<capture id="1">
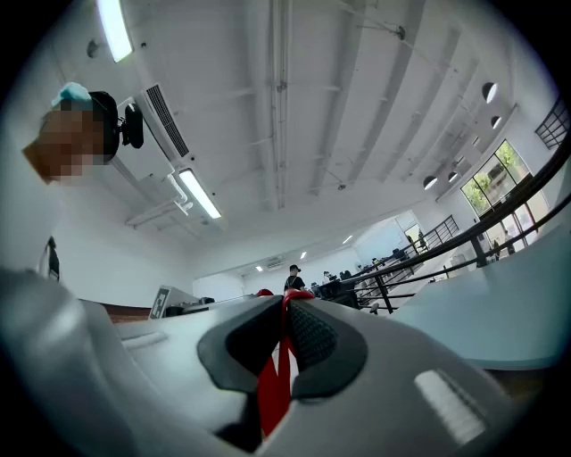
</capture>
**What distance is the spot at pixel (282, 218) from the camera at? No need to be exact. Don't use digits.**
Four hundred three centimetres.

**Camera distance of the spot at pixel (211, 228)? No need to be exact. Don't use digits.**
Three hundred sixty-five centimetres.

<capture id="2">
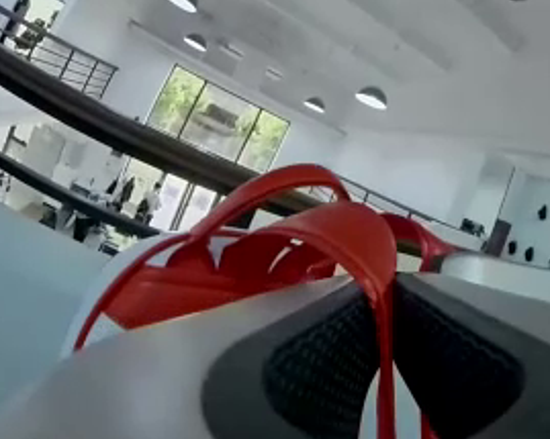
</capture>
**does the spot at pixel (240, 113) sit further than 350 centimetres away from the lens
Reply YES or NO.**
YES.

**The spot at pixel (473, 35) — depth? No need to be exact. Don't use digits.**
Three hundred thirty-four centimetres.

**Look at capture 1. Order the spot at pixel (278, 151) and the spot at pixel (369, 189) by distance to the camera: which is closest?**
The spot at pixel (278, 151).

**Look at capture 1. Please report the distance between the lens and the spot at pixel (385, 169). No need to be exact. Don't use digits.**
Four hundred thirty-seven centimetres.

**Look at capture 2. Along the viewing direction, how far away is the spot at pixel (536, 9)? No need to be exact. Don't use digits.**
Two hundred ten centimetres.

